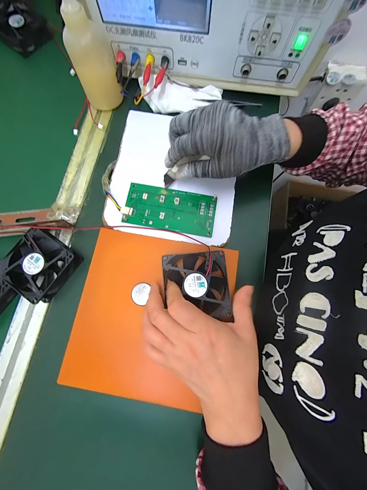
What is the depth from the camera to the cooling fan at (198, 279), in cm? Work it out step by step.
Opposite edges: (163, 286), (228, 286)
True size across the view ≈ 8.4 cm
Apparent size = 228 - 163 = 65 px
Focal length ≈ 190 px
Distance = focal length · true size / apparent size = 190 · 8.4 / 65 = 24.6 cm
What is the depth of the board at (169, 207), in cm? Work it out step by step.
Opposite edges: (125, 202), (215, 216)
True size across the view ≈ 13.5 cm
Apparent size = √((215 - 125)² + (216 - 202)²) = 91 px
Distance = focal length · true size / apparent size = 190 · 13.5 / 91 = 28.2 cm
